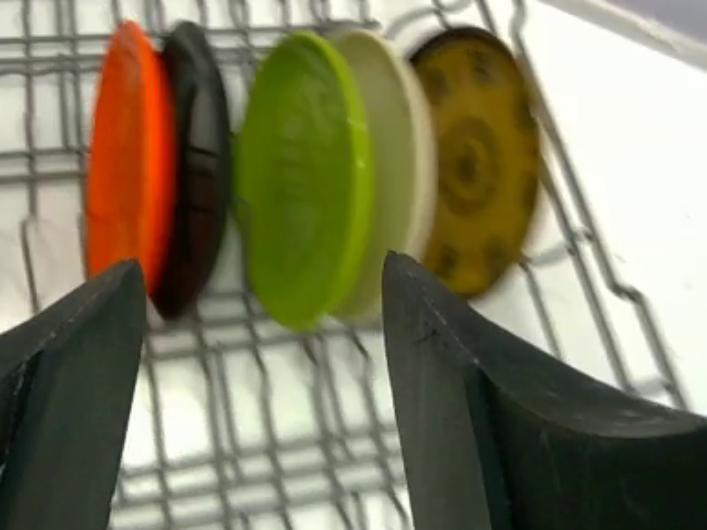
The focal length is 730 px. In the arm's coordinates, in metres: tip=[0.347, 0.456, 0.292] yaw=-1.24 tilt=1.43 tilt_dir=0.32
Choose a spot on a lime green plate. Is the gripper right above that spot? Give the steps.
Lime green plate: pixel (304, 148)
Where the gripper would land: (225, 478)
Offset right in the image ~ 0.030 m
Offset up in the image ~ 0.138 m
Image right, in the arm's axes = (cos(yaw), sin(yaw)) = (cos(-1.24), sin(-1.24)) = (0.325, -0.946)
Image up, in the arm's axes = (-sin(yaw), cos(yaw)) = (0.946, 0.325)
Move = offset right * image right + offset up * image up = 0.030 * (0.325, -0.946) + 0.138 * (0.946, 0.325) = (0.140, 0.016) m
New position = tip + move = (0.347, 0.456) + (0.140, 0.016) = (0.487, 0.472) m
Distance to move = sqrt(0.140**2 + 0.016**2) = 0.141 m
Lined up (within 0.02 m)? 0.141 >= 0.02, so no
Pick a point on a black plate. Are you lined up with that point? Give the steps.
Black plate: pixel (198, 84)
Where the gripper would land: (225, 478)
Offset right in the image ~ -0.021 m
Offset up in the image ~ 0.128 m
Image right, in the arm's axes = (cos(yaw), sin(yaw)) = (cos(-1.24), sin(-1.24)) = (0.325, -0.946)
Image up, in the arm's axes = (-sin(yaw), cos(yaw)) = (0.946, 0.325)
Move = offset right * image right + offset up * image up = -0.021 * (0.325, -0.946) + 0.128 * (0.946, 0.325) = (0.114, 0.061) m
New position = tip + move = (0.347, 0.456) + (0.114, 0.061) = (0.461, 0.517) m
Distance to move = sqrt(0.114**2 + 0.061**2) = 0.129 m
Lined up (within 0.02 m)? 0.129 >= 0.02, so no
